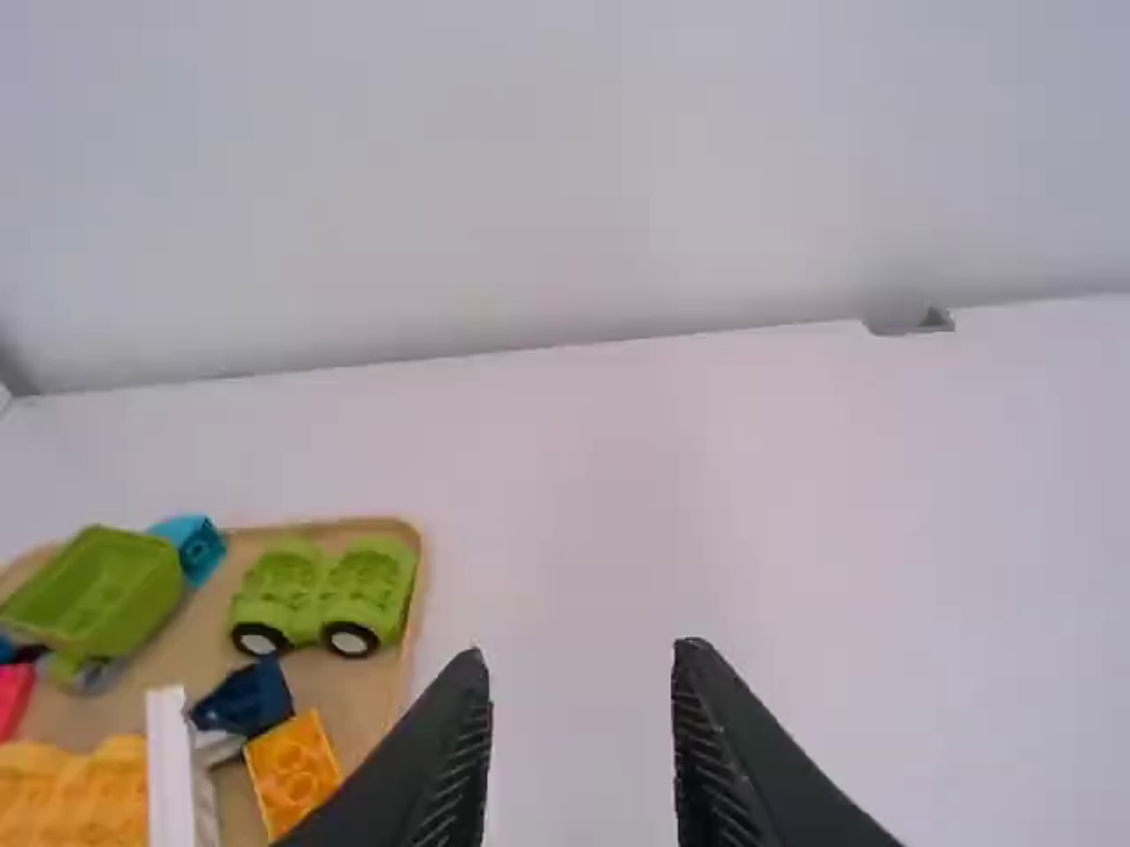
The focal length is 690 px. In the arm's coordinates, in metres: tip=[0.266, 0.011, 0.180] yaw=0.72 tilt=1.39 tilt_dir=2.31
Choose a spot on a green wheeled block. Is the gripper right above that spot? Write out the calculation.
Green wheeled block: at (327, 599)
Spot straight below the gripper: below the image
Gap right in the image ~ -0.153 m
Gap up in the image ~ 0.179 m
Image right, in the arm's axes = (cos(yaw), sin(yaw)) = (cos(0.72), sin(0.72)) = (0.752, 0.659)
Image up, in the arm's axes = (-sin(yaw), cos(yaw)) = (-0.659, 0.752)
Move = gap right * image right + gap up * image up = -0.153 * (0.752, 0.659) + 0.179 * (-0.659, 0.752) = (-0.233, 0.034) m
New position = tip + move = (0.266, 0.011) + (-0.233, 0.034) = (0.033, 0.045) m
Length of the move = sqrt((-0.233)**2 + 0.034**2) = 0.235 m
Lined up (within 0.02 m)? 0.235 >= 0.02, so no
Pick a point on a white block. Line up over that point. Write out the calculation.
White block: at (179, 759)
Spot straight below the gripper: below the image
Gap right in the image ~ -0.181 m
Gap up in the image ~ 0.086 m
Image right, in the arm's axes = (cos(yaw), sin(yaw)) = (cos(0.72), sin(0.72)) = (0.752, 0.659)
Image up, in the arm's axes = (-sin(yaw), cos(yaw)) = (-0.659, 0.752)
Move = gap right * image right + gap up * image up = -0.181 * (0.752, 0.659) + 0.086 * (-0.659, 0.752) = (-0.193, -0.055) m
New position = tip + move = (0.266, 0.011) + (-0.193, -0.055) = (0.073, -0.044) m
Length of the move = sqrt((-0.193)**2 + (-0.055)**2) = 0.201 m
Lined up before moving (within 0.02 m)? 0.201 >= 0.02, so no
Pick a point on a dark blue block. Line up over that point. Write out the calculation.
Dark blue block: at (249, 699)
Spot straight below the gripper: below the image
Gap right in the image ~ -0.168 m
Gap up in the image ~ 0.118 m
Image right, in the arm's axes = (cos(yaw), sin(yaw)) = (cos(0.72), sin(0.72)) = (0.752, 0.659)
Image up, in the arm's axes = (-sin(yaw), cos(yaw)) = (-0.659, 0.752)
Move = gap right * image right + gap up * image up = -0.168 * (0.752, 0.659) + 0.118 * (-0.659, 0.752) = (-0.204, -0.022) m
New position = tip + move = (0.266, 0.011) + (-0.204, -0.022) = (0.062, -0.011) m
Length of the move = sqrt((-0.204)**2 + (-0.022)**2) = 0.205 m
Lined up before moving (within 0.02 m)? 0.205 >= 0.02, so no
